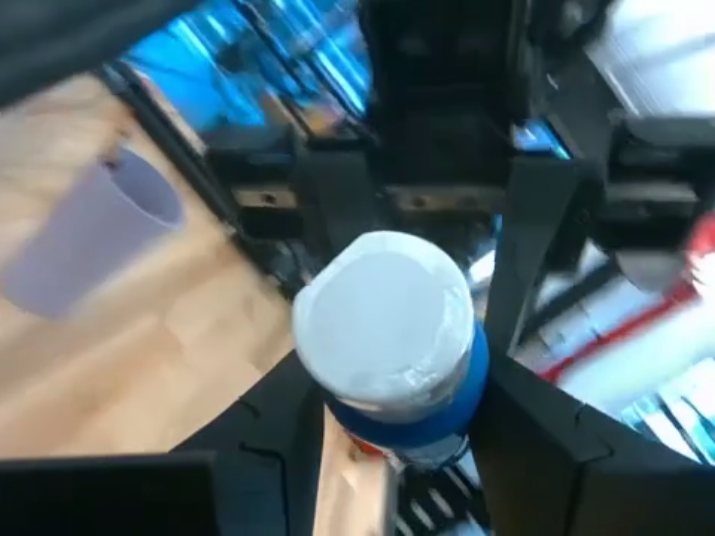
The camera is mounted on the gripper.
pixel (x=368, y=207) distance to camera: 16.6 centimeters
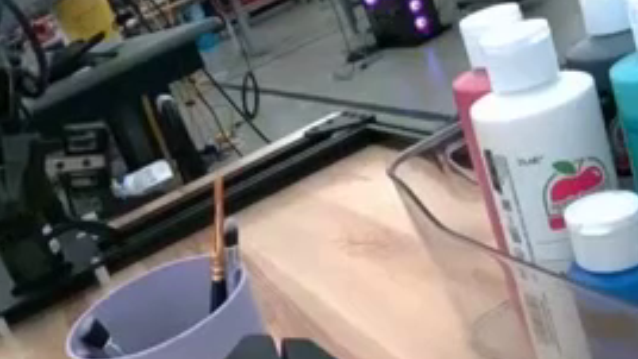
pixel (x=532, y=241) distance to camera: 34.4 centimeters
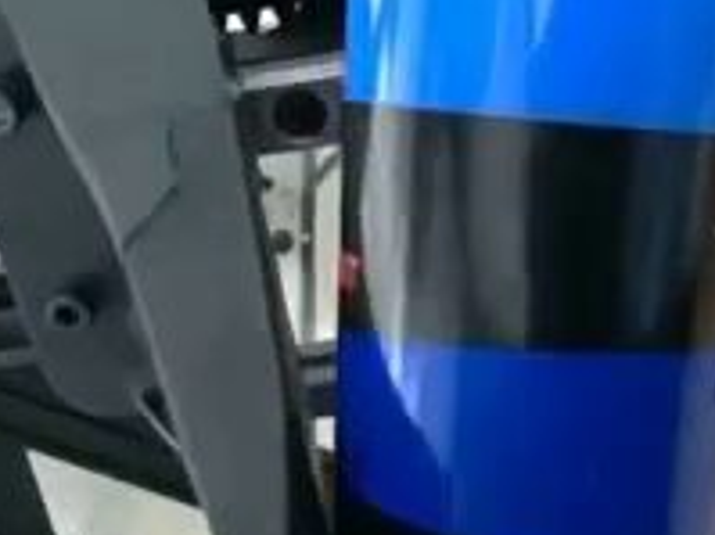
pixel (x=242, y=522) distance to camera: 8.1 centimeters
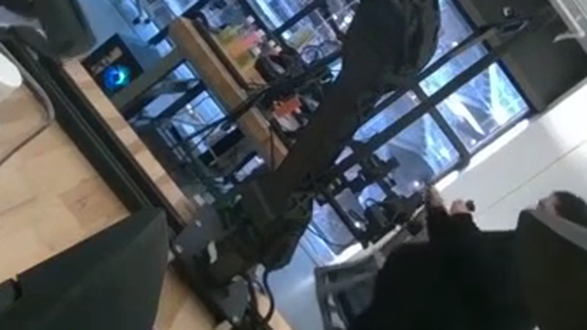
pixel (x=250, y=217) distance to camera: 69.3 centimeters
